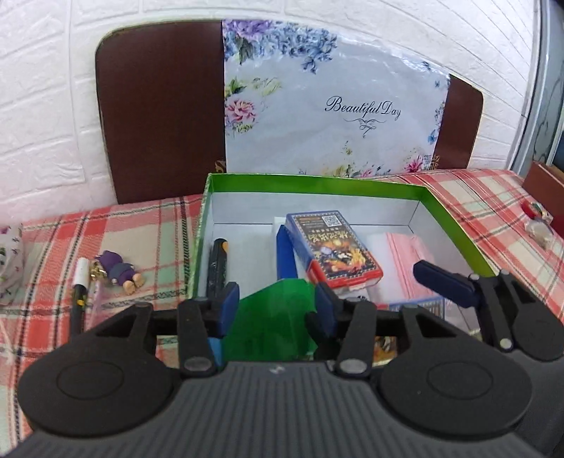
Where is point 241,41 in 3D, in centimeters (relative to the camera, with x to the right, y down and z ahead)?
(-4.2, -23.1, 26.8)

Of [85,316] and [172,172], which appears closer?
[85,316]

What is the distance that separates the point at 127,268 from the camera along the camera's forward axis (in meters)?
0.223

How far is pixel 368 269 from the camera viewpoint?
0.203 m

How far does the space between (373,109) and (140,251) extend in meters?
0.408

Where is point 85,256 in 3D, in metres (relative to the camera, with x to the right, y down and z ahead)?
(-0.219, 0.034, 0.246)

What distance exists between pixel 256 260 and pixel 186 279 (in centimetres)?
7.4

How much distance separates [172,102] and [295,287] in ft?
0.882

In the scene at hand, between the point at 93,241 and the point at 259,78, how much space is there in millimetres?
294

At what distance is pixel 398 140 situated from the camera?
45.2cm

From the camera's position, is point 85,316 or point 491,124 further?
point 491,124

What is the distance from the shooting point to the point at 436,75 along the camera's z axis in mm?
391

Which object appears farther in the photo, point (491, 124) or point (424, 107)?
point (491, 124)

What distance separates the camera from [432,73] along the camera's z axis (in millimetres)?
386

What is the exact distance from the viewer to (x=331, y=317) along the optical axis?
0.309 feet

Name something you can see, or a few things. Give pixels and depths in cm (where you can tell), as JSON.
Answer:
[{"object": "purple doll keyring", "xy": [118, 271]}, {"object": "blue-and-red card pack", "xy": [335, 250], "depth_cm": 21.5}, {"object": "white-capped black pen", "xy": [79, 285], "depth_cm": 20.0}]

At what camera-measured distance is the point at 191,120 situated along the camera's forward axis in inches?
12.23

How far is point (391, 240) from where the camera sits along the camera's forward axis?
10.27 inches
